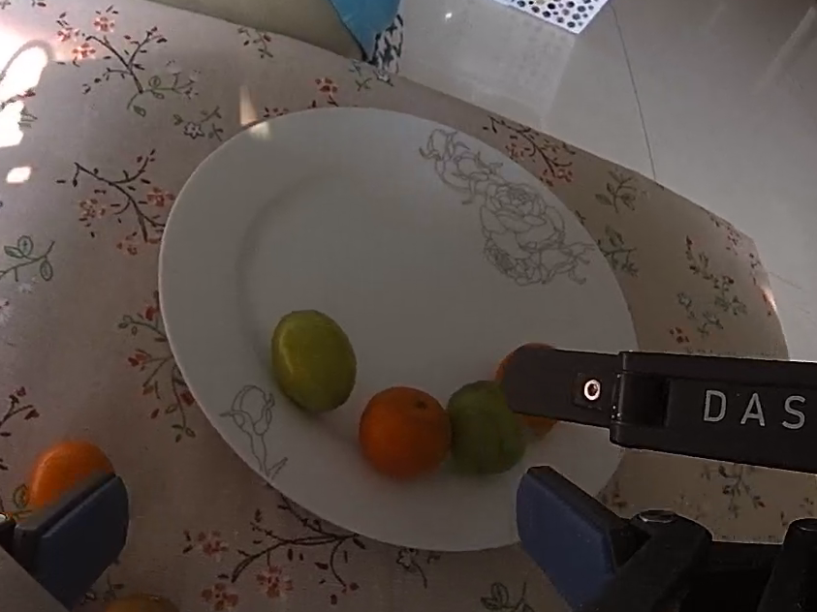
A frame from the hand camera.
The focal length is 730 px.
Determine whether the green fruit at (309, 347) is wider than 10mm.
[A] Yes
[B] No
A
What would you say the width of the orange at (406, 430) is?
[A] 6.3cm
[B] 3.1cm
B
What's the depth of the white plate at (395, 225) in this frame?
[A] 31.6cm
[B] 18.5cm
A
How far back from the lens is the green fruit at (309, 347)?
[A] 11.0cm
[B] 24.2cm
B
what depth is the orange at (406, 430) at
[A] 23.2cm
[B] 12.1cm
A
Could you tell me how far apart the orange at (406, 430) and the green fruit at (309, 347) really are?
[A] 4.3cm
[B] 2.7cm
A
